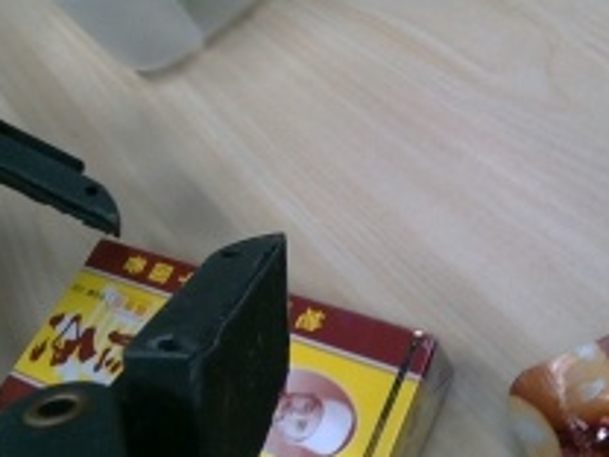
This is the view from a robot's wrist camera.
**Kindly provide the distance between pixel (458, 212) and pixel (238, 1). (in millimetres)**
Best guess: 149 mm.

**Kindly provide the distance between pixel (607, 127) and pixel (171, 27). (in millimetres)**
Best guess: 178 mm.

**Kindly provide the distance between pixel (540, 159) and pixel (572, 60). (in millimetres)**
Best guess: 45 mm.

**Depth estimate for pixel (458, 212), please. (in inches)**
Its depth is about 7.9 in.

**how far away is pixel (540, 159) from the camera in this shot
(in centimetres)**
It's about 19.8 cm away.

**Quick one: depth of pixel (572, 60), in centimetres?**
It's roughly 21.4 cm from the lens.

